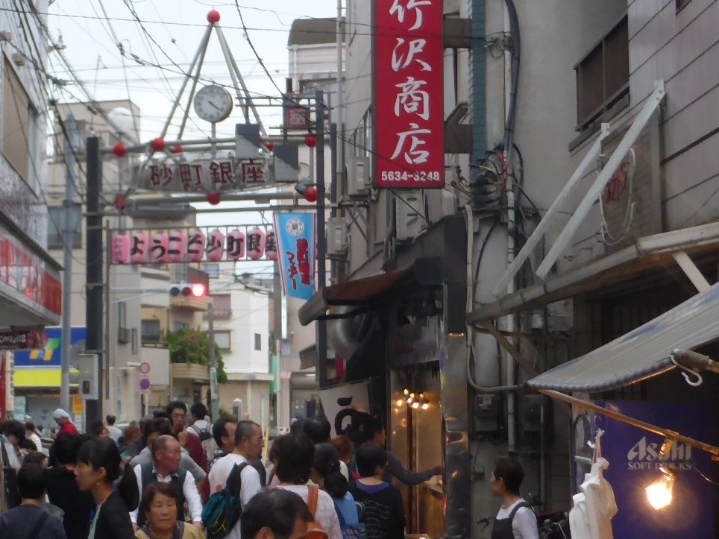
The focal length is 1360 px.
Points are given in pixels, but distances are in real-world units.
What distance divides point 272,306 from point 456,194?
60.0m

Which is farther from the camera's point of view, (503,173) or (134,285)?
(134,285)

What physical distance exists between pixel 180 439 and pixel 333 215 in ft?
52.4

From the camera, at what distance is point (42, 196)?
30.6 m

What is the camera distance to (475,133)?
17.0 m

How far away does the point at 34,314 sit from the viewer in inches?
1058

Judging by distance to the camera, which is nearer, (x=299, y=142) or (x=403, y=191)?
(x=403, y=191)

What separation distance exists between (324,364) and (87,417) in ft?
17.3

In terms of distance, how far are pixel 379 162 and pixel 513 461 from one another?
6717mm

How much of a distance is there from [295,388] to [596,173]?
37179 mm

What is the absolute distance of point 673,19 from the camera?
1097cm

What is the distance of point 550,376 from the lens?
314 inches

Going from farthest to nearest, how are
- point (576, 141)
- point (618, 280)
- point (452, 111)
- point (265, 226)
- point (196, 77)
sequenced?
point (265, 226) → point (196, 77) → point (452, 111) → point (576, 141) → point (618, 280)

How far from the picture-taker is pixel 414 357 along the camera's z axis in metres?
20.8

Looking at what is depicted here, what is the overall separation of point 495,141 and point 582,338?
351cm

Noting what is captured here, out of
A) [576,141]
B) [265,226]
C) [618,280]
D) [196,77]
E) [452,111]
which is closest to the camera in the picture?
[618,280]

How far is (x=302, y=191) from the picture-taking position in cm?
3028

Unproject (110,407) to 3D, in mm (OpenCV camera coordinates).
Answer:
(-8453, 4677, 45725)

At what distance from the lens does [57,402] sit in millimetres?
62643

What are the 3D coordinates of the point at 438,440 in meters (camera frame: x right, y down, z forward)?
(1.14, 2.50, 20.05)

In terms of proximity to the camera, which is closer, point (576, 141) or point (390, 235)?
point (576, 141)

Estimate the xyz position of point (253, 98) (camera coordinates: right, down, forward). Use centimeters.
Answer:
(-221, -357, 2821)

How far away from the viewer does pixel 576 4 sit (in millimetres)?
16845
